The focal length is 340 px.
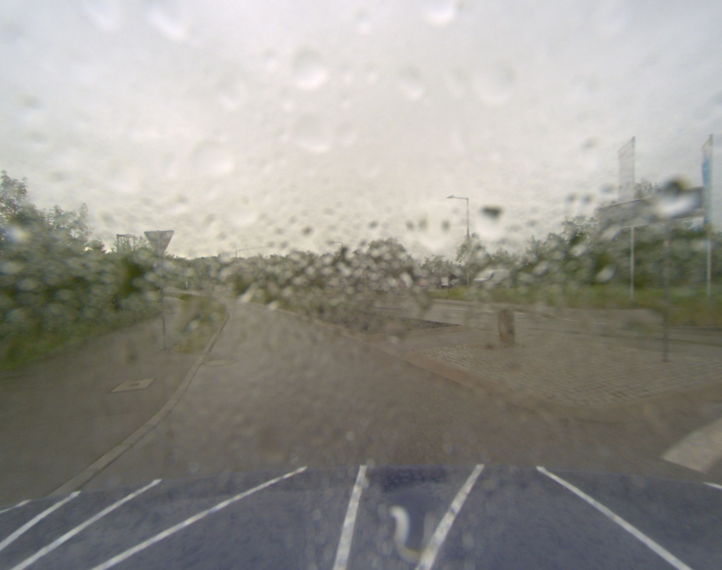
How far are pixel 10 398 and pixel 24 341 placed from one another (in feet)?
18.3

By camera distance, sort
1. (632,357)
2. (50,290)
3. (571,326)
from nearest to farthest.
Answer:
(632,357), (571,326), (50,290)

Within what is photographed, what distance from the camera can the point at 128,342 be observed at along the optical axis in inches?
478

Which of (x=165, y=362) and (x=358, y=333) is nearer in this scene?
(x=165, y=362)

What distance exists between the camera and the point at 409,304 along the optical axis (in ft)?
92.5

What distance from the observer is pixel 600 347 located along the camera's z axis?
26.9 feet

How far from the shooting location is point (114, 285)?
64.5ft

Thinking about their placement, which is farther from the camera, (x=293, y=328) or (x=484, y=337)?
(x=293, y=328)

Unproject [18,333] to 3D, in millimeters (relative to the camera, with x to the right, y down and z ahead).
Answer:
(-11038, 1564, 11266)

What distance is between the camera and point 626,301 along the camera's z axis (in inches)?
621

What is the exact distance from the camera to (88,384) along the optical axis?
22.5 ft

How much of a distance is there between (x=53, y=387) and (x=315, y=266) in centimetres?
7095

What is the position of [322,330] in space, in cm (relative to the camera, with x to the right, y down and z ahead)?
(-150, 185, 1379)

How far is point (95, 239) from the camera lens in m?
19.0

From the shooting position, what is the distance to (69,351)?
11085mm

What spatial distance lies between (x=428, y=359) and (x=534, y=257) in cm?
4431

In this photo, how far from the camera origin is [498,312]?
18.7m

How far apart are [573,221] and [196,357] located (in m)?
64.7

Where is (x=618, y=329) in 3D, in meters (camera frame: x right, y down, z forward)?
(8.08, 1.41, 10.67)

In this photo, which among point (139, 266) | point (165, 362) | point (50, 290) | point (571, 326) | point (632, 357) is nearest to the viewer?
point (632, 357)

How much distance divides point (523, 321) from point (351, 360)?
29.7 feet

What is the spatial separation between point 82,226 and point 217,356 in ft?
50.7

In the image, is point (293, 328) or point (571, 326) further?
point (293, 328)
